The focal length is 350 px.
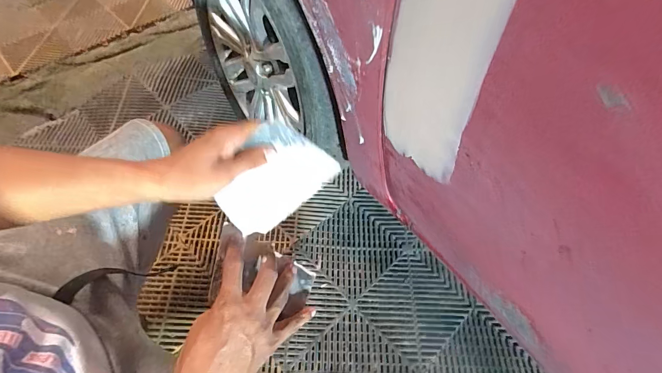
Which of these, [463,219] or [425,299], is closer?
[463,219]

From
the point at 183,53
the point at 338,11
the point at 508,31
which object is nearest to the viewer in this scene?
the point at 508,31

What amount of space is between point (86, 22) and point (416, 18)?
59.62 inches

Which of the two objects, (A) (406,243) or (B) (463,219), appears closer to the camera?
(B) (463,219)

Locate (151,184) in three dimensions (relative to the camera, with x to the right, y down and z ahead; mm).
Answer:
(-187, -2, 368)

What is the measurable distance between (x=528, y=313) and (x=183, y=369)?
39.0 centimetres

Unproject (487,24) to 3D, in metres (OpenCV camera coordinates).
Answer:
(0.140, -0.145, 0.316)

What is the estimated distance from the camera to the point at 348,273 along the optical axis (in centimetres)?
84.5

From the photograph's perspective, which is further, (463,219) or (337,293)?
(337,293)

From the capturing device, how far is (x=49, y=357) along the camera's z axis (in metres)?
0.32

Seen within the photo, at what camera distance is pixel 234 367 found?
0.34 m

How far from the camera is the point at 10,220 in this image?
1.157 feet

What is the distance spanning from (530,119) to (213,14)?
2.506ft

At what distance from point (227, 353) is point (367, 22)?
375mm

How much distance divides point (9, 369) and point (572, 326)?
0.52 metres

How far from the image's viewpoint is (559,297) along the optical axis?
0.37 metres

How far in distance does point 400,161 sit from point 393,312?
0.44 m

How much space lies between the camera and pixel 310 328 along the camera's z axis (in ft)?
2.51

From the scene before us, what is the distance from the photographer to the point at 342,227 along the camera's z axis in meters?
0.92

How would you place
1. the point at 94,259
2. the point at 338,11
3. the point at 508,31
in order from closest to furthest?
the point at 508,31, the point at 338,11, the point at 94,259

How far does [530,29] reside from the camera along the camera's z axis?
26.4 cm

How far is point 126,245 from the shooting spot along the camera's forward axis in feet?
1.69

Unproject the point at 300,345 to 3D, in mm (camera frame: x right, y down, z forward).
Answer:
(-64, 336, 746)
